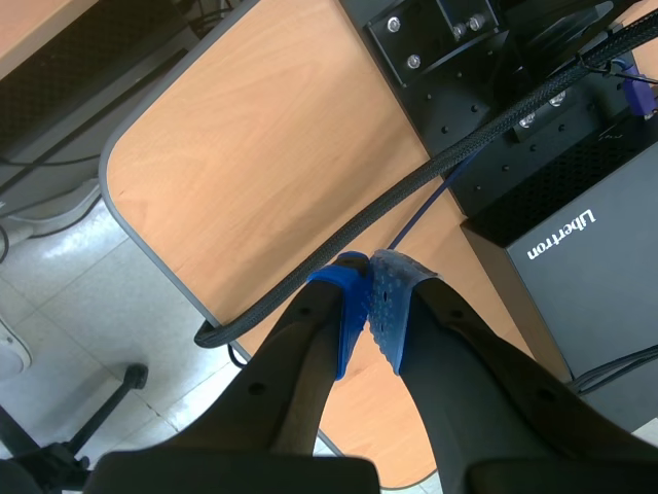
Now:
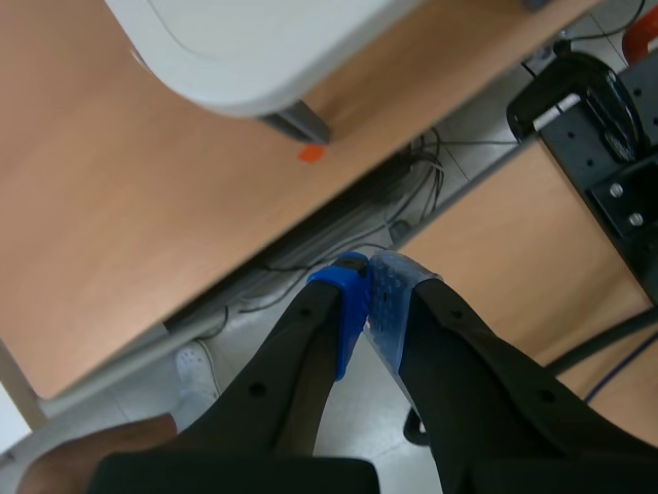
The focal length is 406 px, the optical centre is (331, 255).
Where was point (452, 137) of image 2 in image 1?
hidden
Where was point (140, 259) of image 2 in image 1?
out of view
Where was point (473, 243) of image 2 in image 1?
[242, 97]
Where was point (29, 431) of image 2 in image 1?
out of view
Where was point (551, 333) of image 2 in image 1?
[338, 202]
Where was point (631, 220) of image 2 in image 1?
[409, 64]
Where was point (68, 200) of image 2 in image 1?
out of view
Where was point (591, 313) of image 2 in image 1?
[377, 175]
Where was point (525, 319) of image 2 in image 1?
[310, 188]
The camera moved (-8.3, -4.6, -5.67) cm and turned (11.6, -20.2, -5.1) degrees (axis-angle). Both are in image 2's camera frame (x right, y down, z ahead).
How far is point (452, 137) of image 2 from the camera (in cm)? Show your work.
In image 1: hidden, so can't triangulate
Depth: about 108.2 cm
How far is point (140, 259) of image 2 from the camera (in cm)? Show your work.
In image 1: out of view, so can't triangulate
Depth: about 48.4 cm
